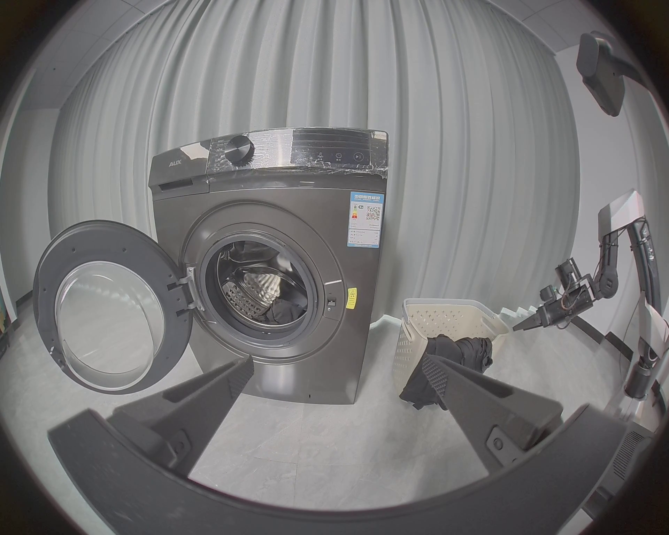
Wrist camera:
**Looking at this photo, is the spot at pixel (436, 165) or the spot at pixel (318, 329) farther from where the picture was taken?**
I think the spot at pixel (436, 165).

**What's the depth of the spot at pixel (241, 176) in this frame? Give it in centimeters.**
Its depth is about 32.0 cm.

**Say the depth of the spot at pixel (270, 326). Give it in centimeters.**
The spot at pixel (270, 326) sits about 54.0 cm away.

**depth from camera for the spot at pixel (412, 361)
Give it in centimeters.**
Roughly 52.5 cm from the viewpoint.

